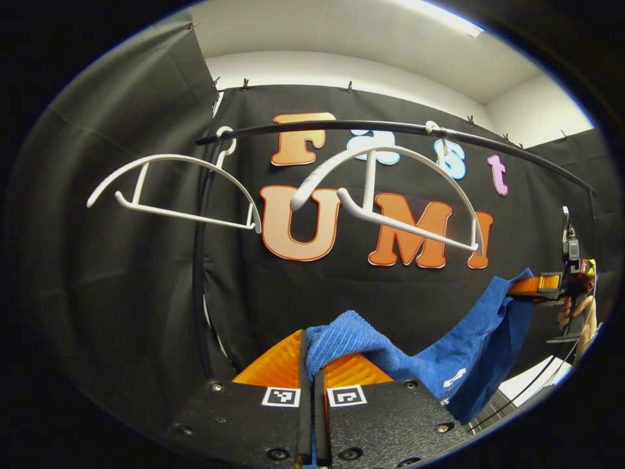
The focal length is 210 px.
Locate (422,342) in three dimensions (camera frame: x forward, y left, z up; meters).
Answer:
(0.711, -0.491, -0.542)

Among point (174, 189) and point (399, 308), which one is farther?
point (399, 308)

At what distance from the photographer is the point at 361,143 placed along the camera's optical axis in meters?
0.766

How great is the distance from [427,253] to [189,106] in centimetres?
116.3

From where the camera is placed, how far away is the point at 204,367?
0.817 feet

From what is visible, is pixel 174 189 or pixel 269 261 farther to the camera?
pixel 269 261

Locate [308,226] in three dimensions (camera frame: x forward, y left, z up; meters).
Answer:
(0.771, 0.016, 0.034)

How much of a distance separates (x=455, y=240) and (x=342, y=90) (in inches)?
37.96

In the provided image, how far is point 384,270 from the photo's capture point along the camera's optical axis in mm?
750

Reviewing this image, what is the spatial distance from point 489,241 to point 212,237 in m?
1.212

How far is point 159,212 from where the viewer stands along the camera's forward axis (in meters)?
0.191

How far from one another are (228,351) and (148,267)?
601 millimetres

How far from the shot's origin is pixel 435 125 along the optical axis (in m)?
0.217

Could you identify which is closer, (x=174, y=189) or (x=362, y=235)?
(x=174, y=189)

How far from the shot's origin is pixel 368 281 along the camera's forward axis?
754mm

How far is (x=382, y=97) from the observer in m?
0.813

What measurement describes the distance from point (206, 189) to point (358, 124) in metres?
0.254

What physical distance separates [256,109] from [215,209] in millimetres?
571

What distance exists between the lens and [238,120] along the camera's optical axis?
31.12 inches

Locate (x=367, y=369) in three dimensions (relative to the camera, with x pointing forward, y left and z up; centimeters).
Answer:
(8.7, -3.0, -8.3)

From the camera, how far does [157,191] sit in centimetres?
50.7
